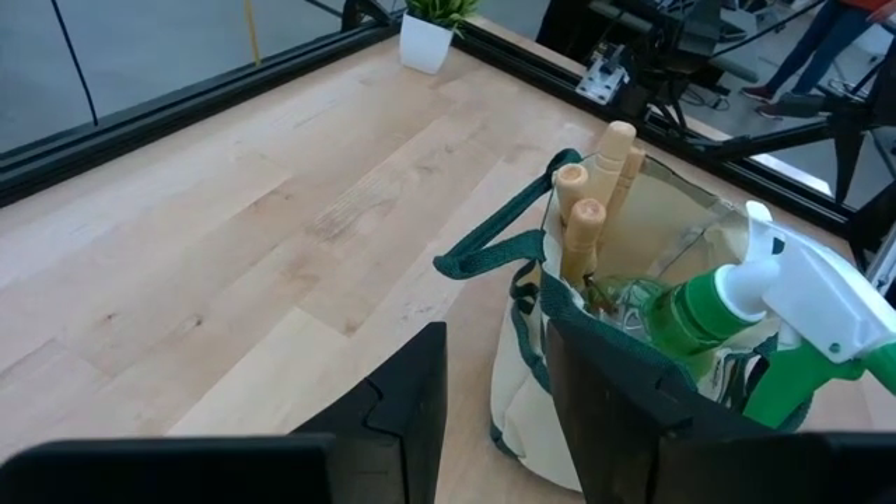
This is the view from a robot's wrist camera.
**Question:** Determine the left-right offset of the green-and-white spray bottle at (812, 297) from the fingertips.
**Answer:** Right: 12.4 cm.

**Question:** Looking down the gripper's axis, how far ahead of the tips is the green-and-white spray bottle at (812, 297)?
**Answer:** 5.6 cm.

